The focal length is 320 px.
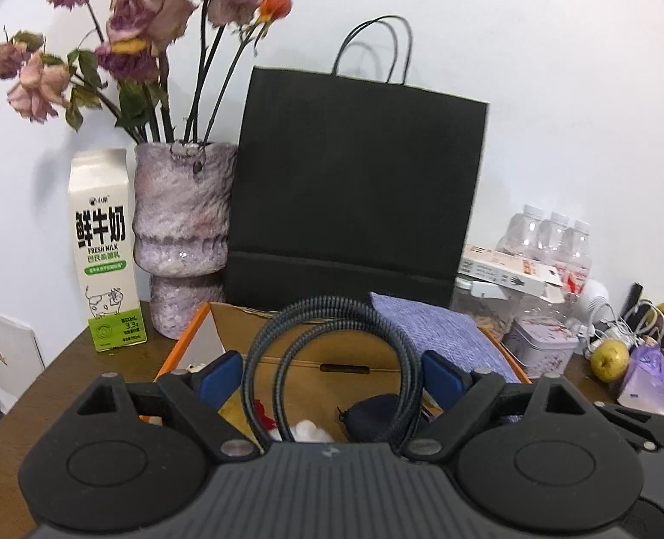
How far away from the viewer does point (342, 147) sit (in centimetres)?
30.2

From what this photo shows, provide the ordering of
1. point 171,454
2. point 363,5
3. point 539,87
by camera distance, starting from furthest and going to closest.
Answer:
point 539,87 > point 363,5 > point 171,454

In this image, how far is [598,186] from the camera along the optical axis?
41.4cm

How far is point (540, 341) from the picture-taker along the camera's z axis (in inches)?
14.05

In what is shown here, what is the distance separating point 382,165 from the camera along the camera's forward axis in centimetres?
30.7

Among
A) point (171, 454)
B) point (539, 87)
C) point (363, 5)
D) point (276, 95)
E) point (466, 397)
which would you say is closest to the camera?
point (171, 454)

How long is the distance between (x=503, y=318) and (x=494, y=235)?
13.9 cm

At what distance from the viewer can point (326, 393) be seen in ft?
1.069

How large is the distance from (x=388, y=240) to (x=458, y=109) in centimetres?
15.9

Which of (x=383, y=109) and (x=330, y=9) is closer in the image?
(x=383, y=109)

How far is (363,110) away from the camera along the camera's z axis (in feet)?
0.953

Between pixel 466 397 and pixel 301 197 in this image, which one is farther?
pixel 301 197

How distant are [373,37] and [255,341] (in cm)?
41.6

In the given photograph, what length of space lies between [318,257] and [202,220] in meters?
0.131

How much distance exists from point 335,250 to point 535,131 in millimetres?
374

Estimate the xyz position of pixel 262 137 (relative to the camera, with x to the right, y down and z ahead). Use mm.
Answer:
(-70, -133, 297)

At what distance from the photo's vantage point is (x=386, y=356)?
36.5cm

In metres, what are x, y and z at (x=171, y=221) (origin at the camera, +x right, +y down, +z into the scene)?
(-0.168, -0.051, 0.303)

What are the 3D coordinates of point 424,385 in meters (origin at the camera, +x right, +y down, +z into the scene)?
(0.041, 0.051, 0.132)

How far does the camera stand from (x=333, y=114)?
0.292 meters

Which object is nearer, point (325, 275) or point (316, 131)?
point (316, 131)

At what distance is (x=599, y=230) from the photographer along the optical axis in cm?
44.3

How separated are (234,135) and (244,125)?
12.2 centimetres
